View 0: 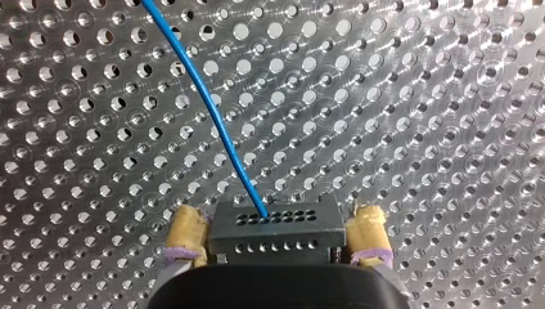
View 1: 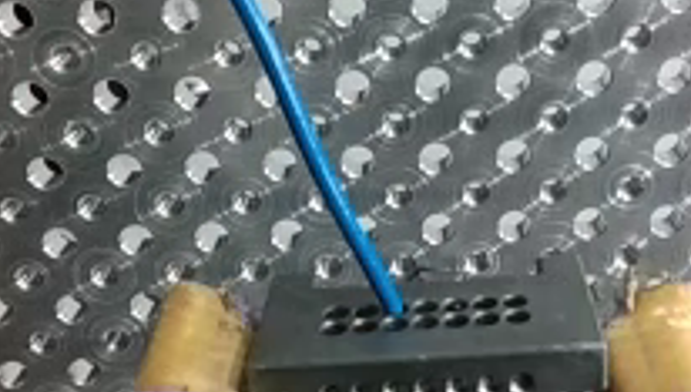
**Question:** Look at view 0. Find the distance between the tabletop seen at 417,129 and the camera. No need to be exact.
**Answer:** 11 in

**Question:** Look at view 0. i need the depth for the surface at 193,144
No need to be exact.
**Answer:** 10 in

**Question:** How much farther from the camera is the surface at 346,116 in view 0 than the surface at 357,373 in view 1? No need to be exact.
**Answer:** 5 in

